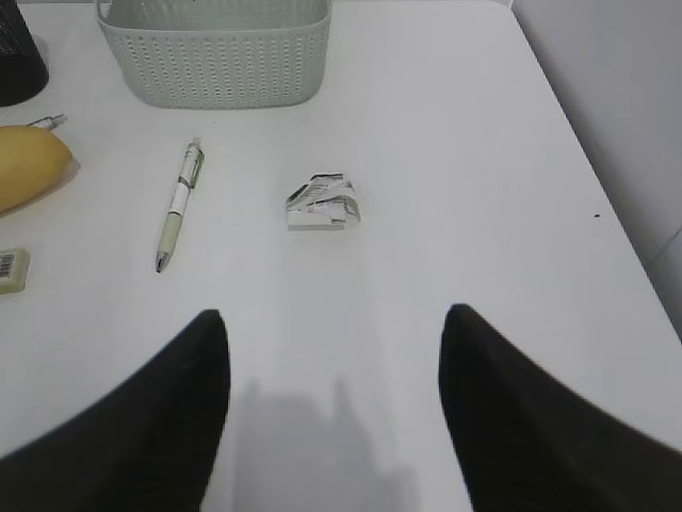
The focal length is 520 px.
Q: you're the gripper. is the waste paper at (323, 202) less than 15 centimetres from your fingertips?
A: No.
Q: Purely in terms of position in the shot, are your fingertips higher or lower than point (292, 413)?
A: Higher.
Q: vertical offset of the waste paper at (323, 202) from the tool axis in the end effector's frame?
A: Down: 8.0 centimetres.
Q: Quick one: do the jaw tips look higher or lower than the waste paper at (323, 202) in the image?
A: Lower.
